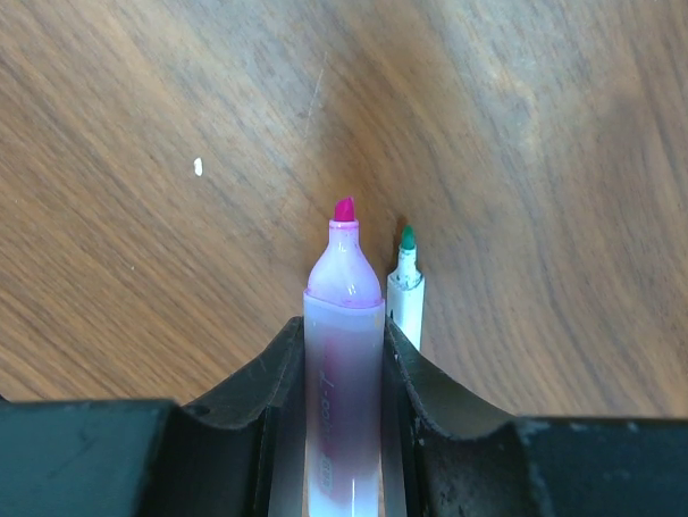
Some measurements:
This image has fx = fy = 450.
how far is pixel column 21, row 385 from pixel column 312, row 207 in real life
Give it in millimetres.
They're about 170 millimetres apart.
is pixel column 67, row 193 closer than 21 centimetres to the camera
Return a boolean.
True
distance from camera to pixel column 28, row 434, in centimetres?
About 3.3 centimetres.
